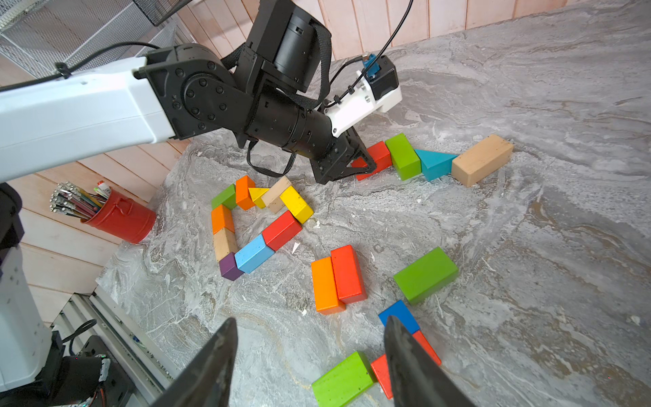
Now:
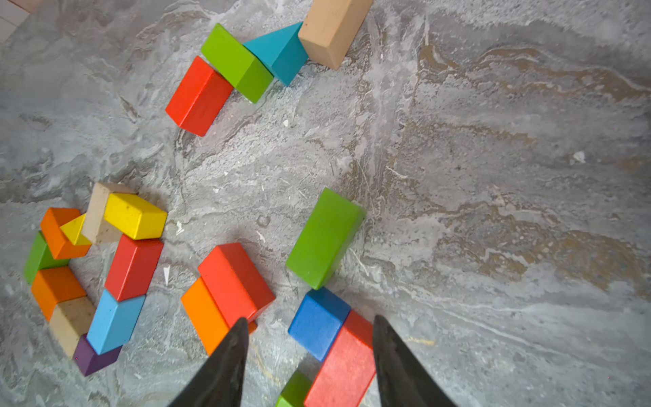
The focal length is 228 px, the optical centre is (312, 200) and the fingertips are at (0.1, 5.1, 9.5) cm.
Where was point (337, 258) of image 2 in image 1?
[424, 295]
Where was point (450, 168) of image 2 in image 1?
[530, 281]
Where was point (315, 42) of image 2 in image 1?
[462, 169]
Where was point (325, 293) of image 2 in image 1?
[405, 313]
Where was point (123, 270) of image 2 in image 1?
[277, 230]
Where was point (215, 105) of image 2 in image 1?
[376, 170]
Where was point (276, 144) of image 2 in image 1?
[407, 209]
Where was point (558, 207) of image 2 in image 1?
[609, 344]
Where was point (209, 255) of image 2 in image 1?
[338, 249]
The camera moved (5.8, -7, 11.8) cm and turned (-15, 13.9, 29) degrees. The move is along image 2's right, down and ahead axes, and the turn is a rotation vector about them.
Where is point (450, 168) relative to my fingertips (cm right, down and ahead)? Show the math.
Match in image 1: (530, 281)
Lens distortion: small, but non-square pixels can throw off triangulation
Depth ~ 15.7 cm
Right of the camera = (x - centre x) * depth / focal length = (450 - 312) * 15.7 / 228 = 9.5 cm
Down from the camera = (y - centre y) * depth / focal length = (168 - 200) * 15.7 / 228 = -2.2 cm
Offset = (right, down, depth) - fingertips = (9.5, -2.2, 15.7) - (0.1, 5.1, 9.5) = (9.4, -7.3, 6.2) cm
Is that point where the fingertips would close? no
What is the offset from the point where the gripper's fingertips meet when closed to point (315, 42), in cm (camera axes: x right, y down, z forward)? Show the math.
Match in image 1: (462, 169)
Lens distortion: small
Without the rotation = (462, 169) rotated by (15, -13.9, -29) degrees = (359, 56)
Disparity in x = 359 - 315 = 44 px
Pixels from centre = 359 - 312 = 47 px
Depth = (focal length * move right - pixels from centre * move ahead) / disparity = (228 * 5.8 - 47 * 11.8) / 44 = (1322.4 - 554.6) / 44 = 767.8 / 44 = 17.4 cm
Right of the camera ~ 0.2 cm
Down from the camera ~ -11.3 cm
Offset = (right, down, depth) - fingertips = (0.2, -11.3, 17.4) - (0.1, 5.1, 9.5) = (0.1, -16.4, 7.9) cm
Is that point where the fingertips would close? no
